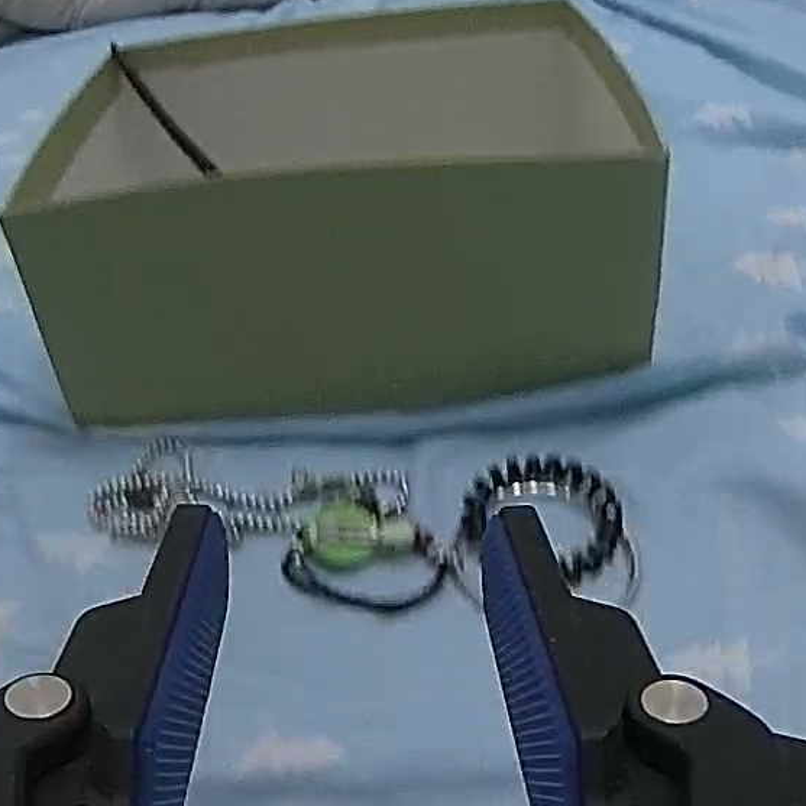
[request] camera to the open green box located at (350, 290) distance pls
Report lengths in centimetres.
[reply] 32.2 cm
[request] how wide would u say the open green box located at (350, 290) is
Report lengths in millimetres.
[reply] 238 mm
